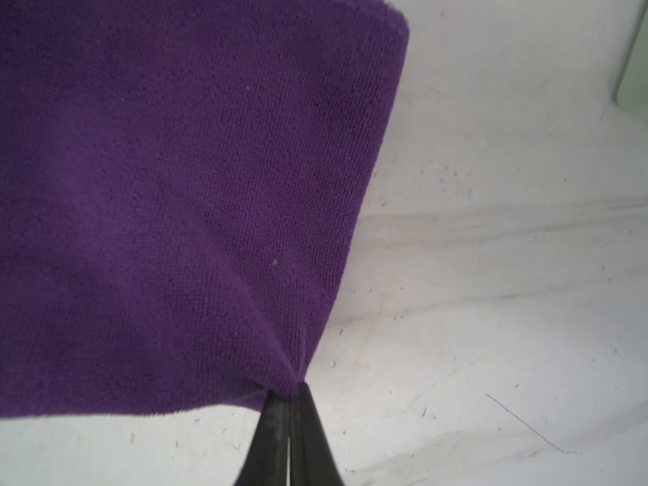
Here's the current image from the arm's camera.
depth reading for pixel 26,43: 70 mm.
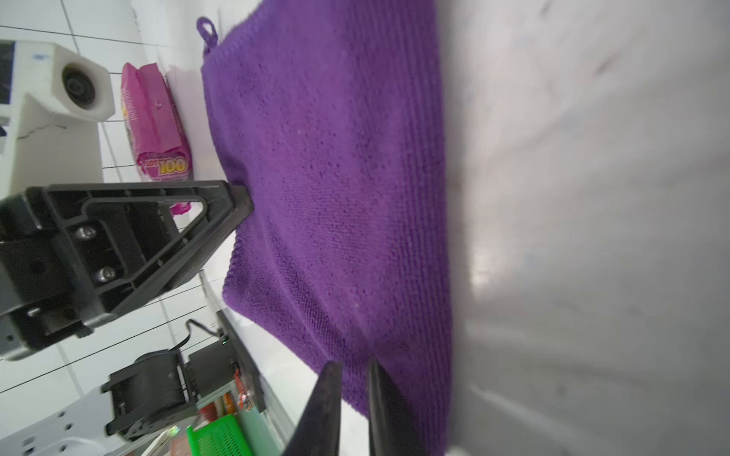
depth reading for pixel 441,232: 66 mm.
